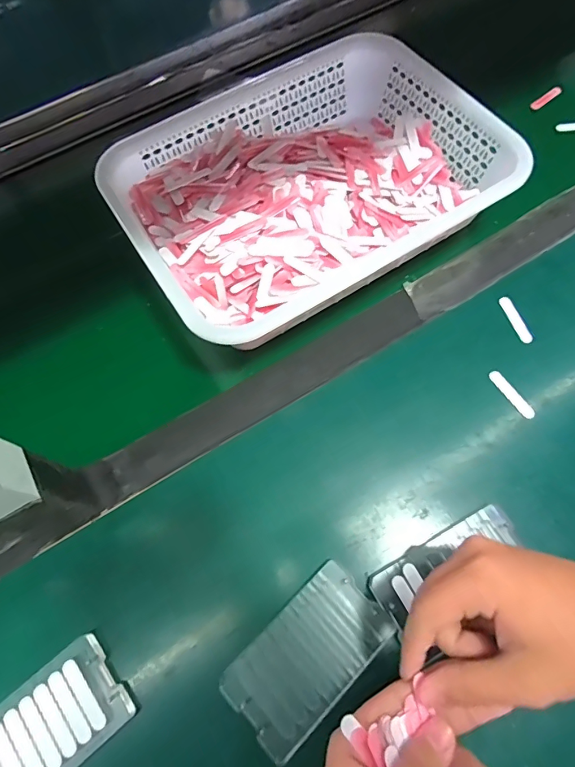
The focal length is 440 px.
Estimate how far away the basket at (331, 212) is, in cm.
45.4
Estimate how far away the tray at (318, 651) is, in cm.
32.4
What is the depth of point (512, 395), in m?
0.396
